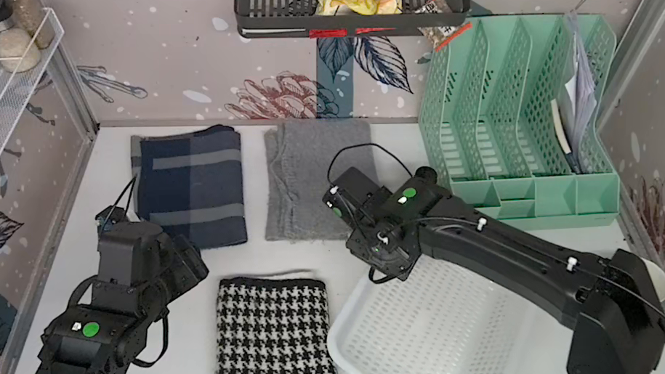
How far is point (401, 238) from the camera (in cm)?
61.0
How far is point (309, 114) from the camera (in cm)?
127.2
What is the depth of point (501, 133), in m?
1.153
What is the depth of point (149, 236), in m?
0.581
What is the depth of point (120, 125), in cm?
126.5
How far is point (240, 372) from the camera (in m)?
0.823
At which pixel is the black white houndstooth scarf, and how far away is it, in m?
(274, 327), 0.873 m
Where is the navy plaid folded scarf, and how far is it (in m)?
(191, 184), 1.098 m
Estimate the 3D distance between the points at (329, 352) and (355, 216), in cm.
20.2
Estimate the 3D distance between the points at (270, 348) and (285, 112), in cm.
59.4
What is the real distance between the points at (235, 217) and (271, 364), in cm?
31.7
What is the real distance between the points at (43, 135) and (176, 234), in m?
0.384
